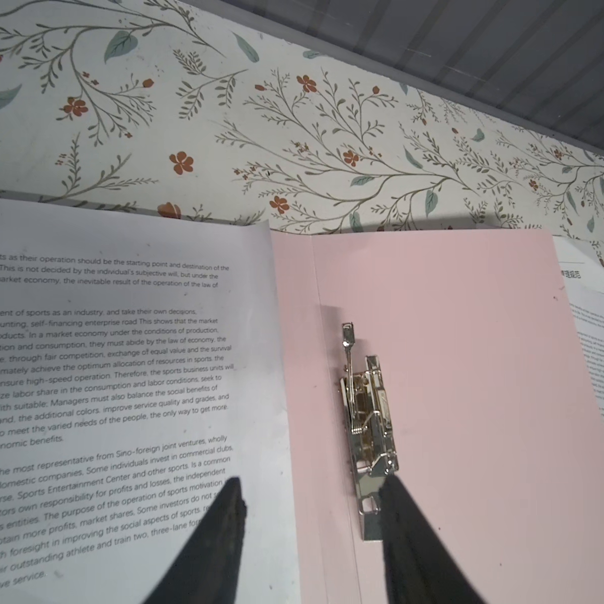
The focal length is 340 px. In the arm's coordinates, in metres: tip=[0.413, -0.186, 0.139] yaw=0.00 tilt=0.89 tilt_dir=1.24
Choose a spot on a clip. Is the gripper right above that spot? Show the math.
Clip: pixel (362, 386)
Spot straight below the gripper: (229, 467)
Offset right in the picture ~ 0.086 m
Offset up in the picture ~ 0.046 m
Picture right, in the arm's axes = (cos(yaw), sin(yaw)) = (cos(0.00), sin(0.00)) = (1.000, 0.000)
Picture up, in the arm's axes = (-sin(yaw), cos(yaw)) = (0.000, 1.000)
Move = offset right * picture right + offset up * picture up = 0.086 * (1.000, 0.000) + 0.046 * (0.000, 1.000) = (0.086, 0.046) m
New position = tip + move = (0.413, -0.186) + (0.086, 0.046) = (0.499, -0.140) m
Distance to move = sqrt(0.086**2 + 0.046**2) = 0.098 m
Lined up (within 0.02 m)? 0.098 >= 0.02, so no
